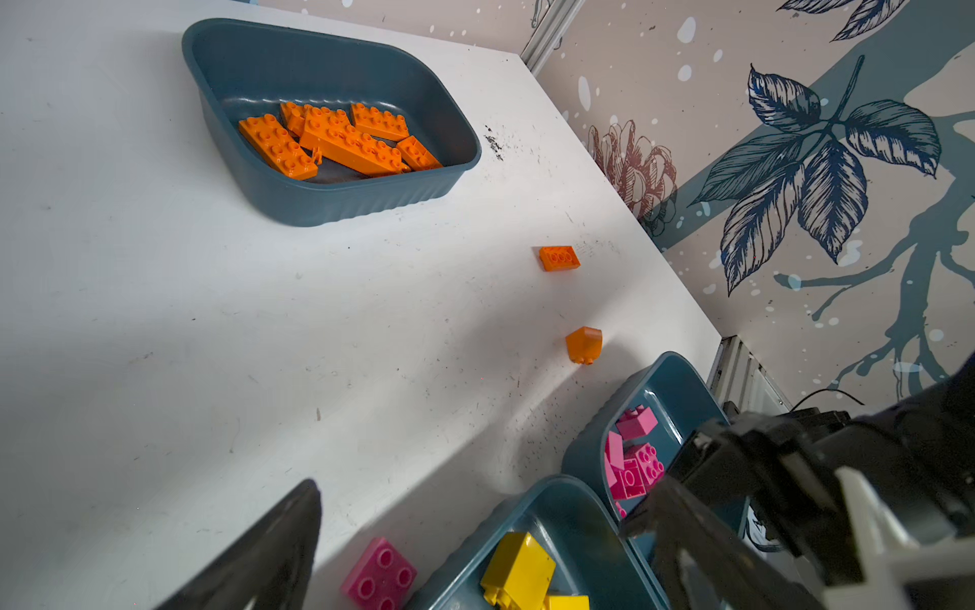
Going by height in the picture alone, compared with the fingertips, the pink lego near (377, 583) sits lower.
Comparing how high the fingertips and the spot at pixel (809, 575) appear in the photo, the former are higher.
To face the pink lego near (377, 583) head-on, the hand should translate 6.4 centimeters to the left and 14.8 centimeters down.
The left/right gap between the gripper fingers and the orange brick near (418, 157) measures 7.4 centimeters to the left.
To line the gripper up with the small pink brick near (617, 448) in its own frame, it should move 13.4 centimeters to the right and 19.0 centimeters down.
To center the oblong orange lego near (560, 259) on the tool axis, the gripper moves 10.9 centimeters to the right and 8.2 centimeters down.
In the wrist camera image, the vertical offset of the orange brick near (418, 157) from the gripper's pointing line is 4.4 centimeters up.
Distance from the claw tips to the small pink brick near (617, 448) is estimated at 29.4 centimeters.
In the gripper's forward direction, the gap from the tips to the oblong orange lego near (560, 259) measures 38.6 centimeters.
